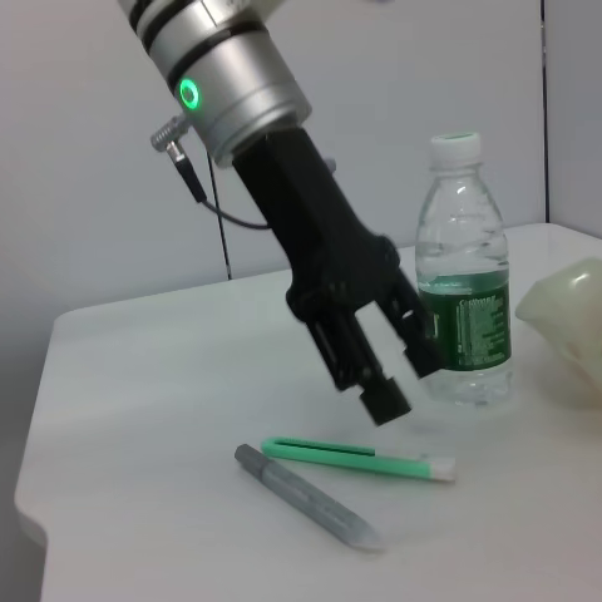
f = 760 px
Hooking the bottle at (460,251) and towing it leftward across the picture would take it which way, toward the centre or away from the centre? toward the centre
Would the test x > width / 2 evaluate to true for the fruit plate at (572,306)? yes
